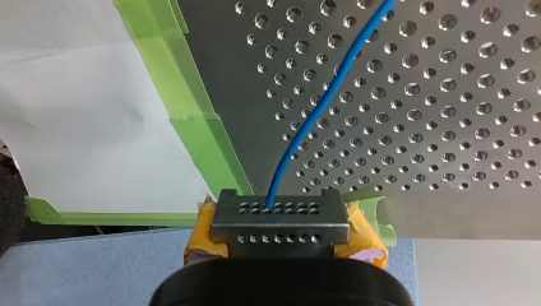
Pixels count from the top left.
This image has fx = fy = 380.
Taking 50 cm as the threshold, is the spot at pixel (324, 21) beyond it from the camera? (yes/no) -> no
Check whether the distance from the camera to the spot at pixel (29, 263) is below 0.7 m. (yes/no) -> yes
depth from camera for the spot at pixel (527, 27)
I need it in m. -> 0.199 m
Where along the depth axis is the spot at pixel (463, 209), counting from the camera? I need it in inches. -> 12.1 in
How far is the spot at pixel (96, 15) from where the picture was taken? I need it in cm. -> 25.8 cm
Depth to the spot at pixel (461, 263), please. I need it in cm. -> 44.6 cm
